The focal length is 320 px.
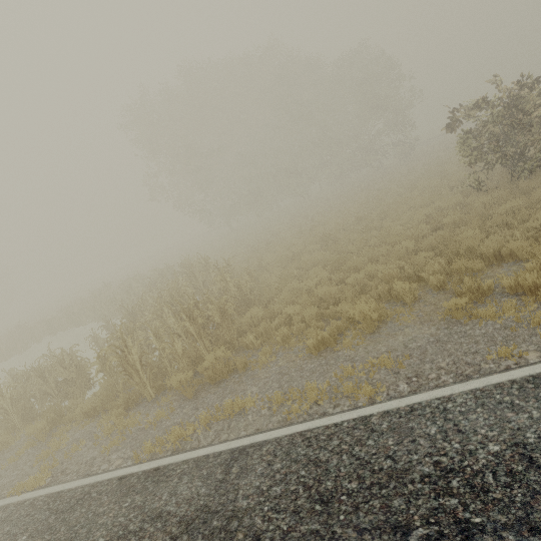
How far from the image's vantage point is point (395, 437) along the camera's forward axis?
4.02m

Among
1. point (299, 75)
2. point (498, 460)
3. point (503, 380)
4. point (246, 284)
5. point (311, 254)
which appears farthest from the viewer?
point (299, 75)

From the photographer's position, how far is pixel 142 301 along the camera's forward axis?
45.7 feet

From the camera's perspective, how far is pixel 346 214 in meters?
18.2

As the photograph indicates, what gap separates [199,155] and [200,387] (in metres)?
26.5

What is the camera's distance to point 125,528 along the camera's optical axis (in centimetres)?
423

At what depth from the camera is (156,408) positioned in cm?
732

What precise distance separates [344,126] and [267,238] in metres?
20.3

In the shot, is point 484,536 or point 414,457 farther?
point 414,457

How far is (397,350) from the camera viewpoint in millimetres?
5903

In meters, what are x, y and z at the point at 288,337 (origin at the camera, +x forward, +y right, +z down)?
(7.80, 0.41, 1.60)

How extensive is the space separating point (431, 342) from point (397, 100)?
103 ft

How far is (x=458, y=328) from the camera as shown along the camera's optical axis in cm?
582

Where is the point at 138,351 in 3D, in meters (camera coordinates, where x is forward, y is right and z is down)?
(9.77, -4.09, 2.48)

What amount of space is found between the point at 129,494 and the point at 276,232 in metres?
20.9

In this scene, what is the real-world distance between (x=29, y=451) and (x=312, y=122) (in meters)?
33.2

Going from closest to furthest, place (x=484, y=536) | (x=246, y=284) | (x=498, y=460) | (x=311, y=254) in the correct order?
(x=484, y=536)
(x=498, y=460)
(x=246, y=284)
(x=311, y=254)

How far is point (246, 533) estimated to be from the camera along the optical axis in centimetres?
355

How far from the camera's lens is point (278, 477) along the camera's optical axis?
13.4 ft

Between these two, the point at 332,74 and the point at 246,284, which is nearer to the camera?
the point at 246,284

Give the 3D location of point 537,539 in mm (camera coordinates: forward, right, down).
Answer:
(2625, 2073, 2092)

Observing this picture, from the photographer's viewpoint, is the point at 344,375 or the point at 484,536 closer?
the point at 484,536
